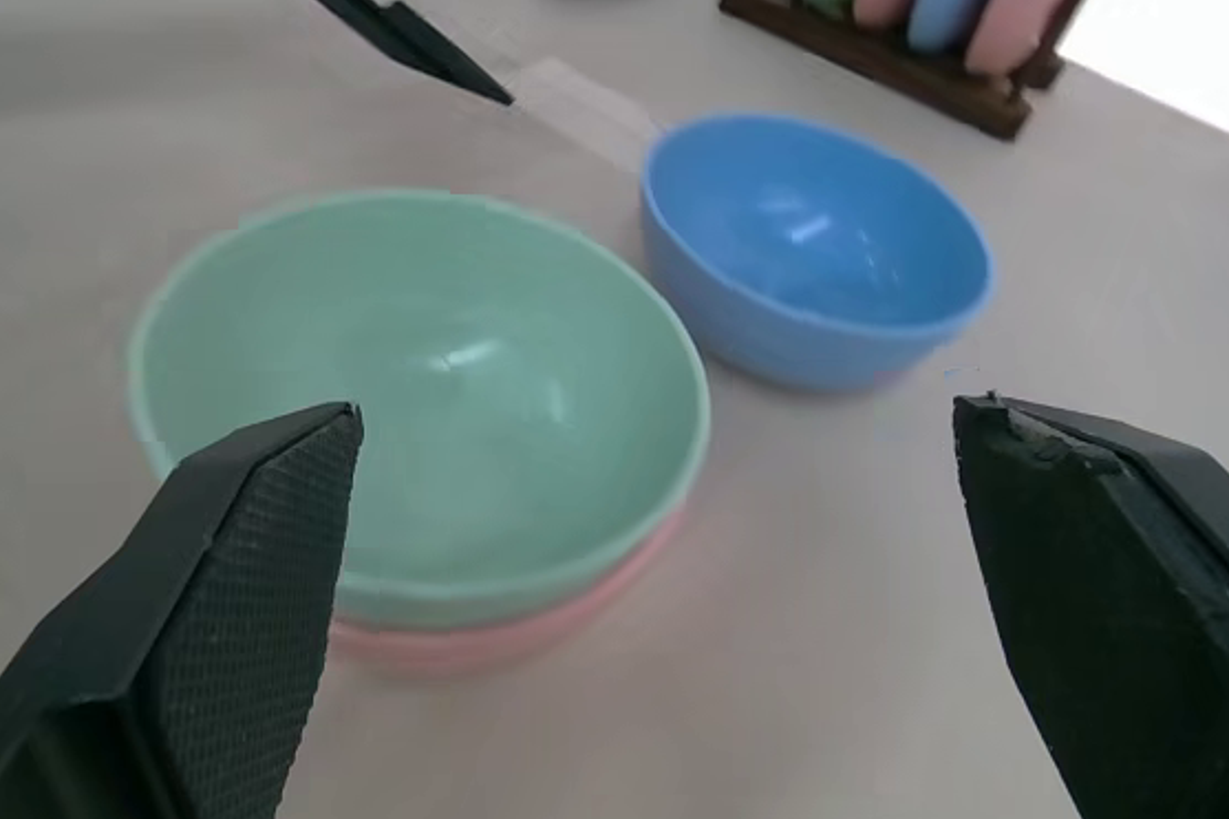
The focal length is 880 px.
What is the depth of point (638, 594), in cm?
24.7
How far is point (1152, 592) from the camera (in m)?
0.07
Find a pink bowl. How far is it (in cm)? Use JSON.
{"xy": [407, 654], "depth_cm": 22.0}
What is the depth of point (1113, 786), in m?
0.07
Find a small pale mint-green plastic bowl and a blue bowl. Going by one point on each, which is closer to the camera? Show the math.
Small pale mint-green plastic bowl: pixel (526, 380), depth: about 28.8 cm
Blue bowl: pixel (819, 263), depth: about 36.6 cm
Compare the depths: 28.8 < 36.6
Closer to the camera: small pale mint-green plastic bowl
